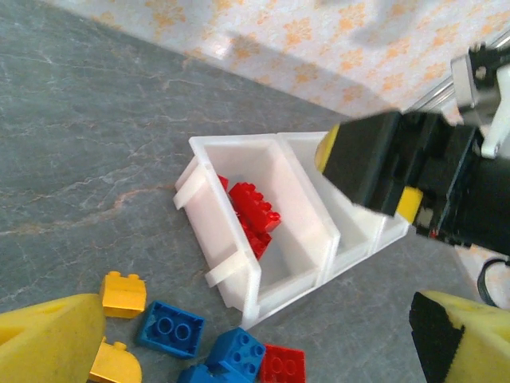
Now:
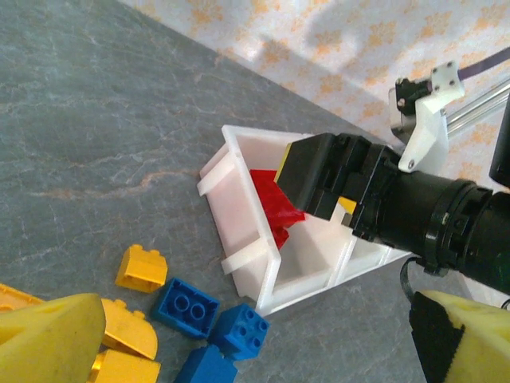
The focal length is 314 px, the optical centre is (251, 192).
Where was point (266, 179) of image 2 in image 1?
[241, 187]
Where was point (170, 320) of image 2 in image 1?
[155, 344]
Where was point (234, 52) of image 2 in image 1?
[202, 52]
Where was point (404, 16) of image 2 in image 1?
out of view
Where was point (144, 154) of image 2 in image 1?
[115, 174]
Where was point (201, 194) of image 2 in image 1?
[178, 207]
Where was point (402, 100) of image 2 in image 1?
moved
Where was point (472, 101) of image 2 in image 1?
[451, 74]
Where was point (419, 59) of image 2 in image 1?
[393, 38]
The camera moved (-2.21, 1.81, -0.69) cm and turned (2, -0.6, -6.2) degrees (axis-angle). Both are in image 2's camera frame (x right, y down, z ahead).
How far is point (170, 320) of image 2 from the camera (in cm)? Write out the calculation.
In image 1: (155, 344)
Lens distortion: small
Without the rotation = (155, 344) rotated by (-2, 0.6, 6.2) degrees = (140, 346)
Parallax in x = 140 - 170 = -30 px
Pixels from centre = 140 - 251 = -111 px
Depth = (focal length * move right - pixels from centre * move ahead) / parallax = (314 * (-2.21) - (-111) * (-0.69)) / (-30) = (-693.94 - 76.59) / (-30) = -770.53 / (-30) = 25.7 cm
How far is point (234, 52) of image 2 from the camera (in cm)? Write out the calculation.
In image 1: (202, 52)
Lens distortion: small
Without the rotation = (202, 52) rotated by (-2, 0.6, 6.2) degrees = (221, 61)
Parallax in x = 221 - 234 = -13 px
Pixels from centre = 221 - 251 = -30 px
Depth = (focal length * move right - pixels from centre * move ahead) / parallax = (314 * (-2.21) - (-30) * (-0.69)) / (-13) = (-693.94 - 20.7) / (-13) = -714.64 / (-13) = 55.0 cm
